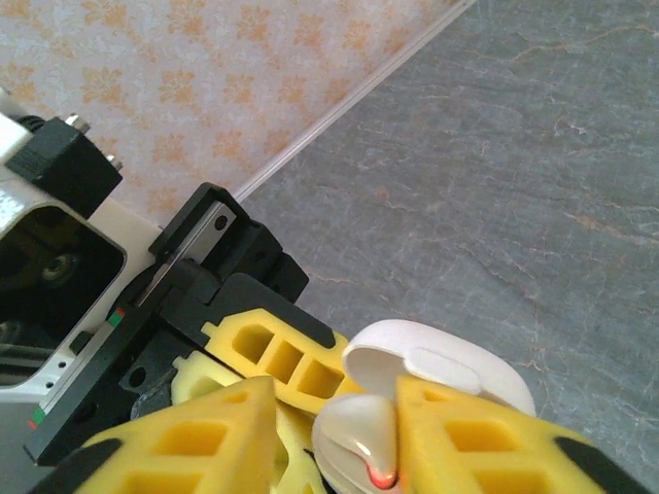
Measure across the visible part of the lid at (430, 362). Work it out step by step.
Physical size ≈ 4.1 cm
Endpoints: (343, 353), (518, 373)
Apparent size = √((518 − 343)² + (373 − 353)²) = 176 px
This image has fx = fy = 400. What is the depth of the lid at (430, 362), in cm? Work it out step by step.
Depth = focal length × physical size ÷ apparent size = 400 × 4.1 ÷ 176 = 9.3 cm
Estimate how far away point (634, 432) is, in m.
0.328
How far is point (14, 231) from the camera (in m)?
0.077
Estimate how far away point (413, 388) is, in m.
0.082
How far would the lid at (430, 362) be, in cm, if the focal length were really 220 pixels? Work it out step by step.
Depth = focal length × physical size ÷ apparent size = 220 × 4.1 ÷ 176 = 5.1 cm
